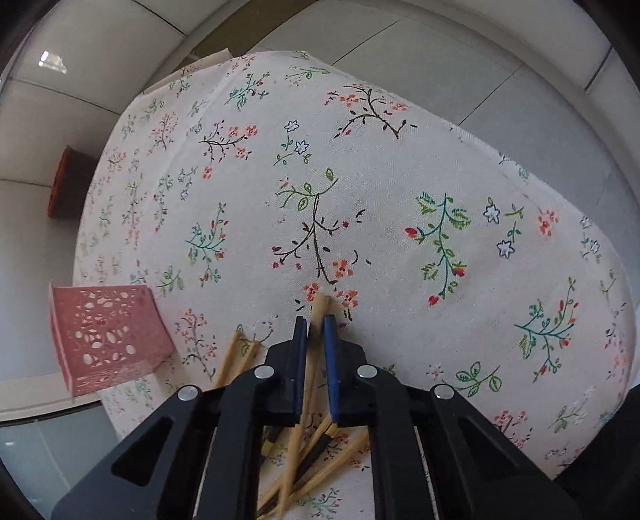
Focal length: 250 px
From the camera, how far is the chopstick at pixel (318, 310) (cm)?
12.5 cm

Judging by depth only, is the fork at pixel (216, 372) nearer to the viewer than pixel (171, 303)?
no fork in view

